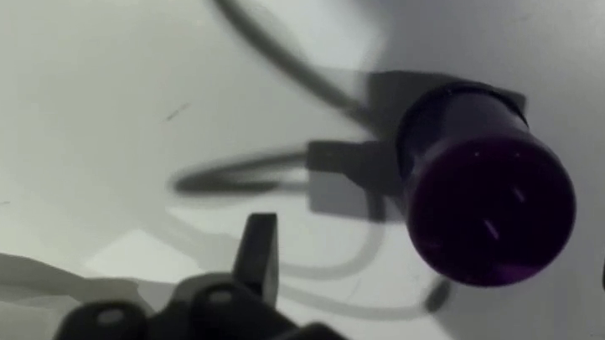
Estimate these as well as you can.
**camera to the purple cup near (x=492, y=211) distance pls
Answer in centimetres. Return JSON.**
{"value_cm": 15.9}

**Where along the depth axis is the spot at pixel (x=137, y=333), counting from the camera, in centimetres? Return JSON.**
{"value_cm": 10.6}

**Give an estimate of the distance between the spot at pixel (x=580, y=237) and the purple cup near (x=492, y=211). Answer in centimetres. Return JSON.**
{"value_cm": 9.0}

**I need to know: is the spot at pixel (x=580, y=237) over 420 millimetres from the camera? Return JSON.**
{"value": false}

